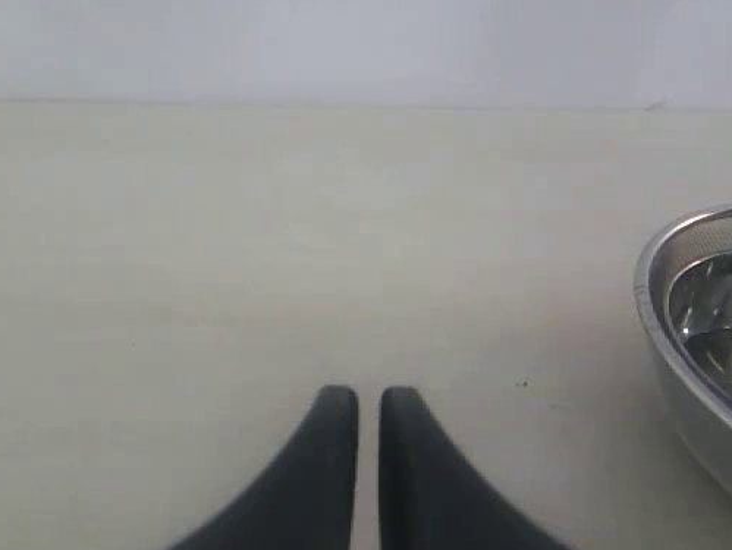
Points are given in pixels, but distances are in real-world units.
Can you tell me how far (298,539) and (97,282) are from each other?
1.332 ft

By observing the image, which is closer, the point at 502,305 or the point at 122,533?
the point at 122,533

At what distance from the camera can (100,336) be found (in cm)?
40.2

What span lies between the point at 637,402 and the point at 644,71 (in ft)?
1.374

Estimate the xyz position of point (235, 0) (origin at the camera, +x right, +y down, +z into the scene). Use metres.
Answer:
(-0.112, -0.237, 0.627)

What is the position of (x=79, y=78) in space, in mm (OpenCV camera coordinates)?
(-261, -179, 669)

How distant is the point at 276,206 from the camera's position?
0.528 m

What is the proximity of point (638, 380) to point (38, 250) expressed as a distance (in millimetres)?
372

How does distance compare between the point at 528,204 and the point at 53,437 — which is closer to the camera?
the point at 53,437

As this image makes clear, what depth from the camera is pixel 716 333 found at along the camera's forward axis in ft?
1.178

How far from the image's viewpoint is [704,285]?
346 mm

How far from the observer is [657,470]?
334 millimetres

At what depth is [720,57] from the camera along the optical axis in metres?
0.670

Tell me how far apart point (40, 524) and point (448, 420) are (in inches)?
7.28

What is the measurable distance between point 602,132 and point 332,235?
0.303m

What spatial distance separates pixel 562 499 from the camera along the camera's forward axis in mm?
319

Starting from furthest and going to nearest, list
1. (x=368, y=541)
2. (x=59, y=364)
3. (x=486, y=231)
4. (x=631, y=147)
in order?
1. (x=631, y=147)
2. (x=486, y=231)
3. (x=59, y=364)
4. (x=368, y=541)

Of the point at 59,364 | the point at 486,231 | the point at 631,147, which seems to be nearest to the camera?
the point at 59,364

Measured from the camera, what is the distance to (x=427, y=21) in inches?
25.28

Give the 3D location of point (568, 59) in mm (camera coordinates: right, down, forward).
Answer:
(188, -200, 668)

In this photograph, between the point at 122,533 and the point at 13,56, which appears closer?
the point at 122,533

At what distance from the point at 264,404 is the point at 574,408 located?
156mm

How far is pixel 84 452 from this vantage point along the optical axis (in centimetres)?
33.6
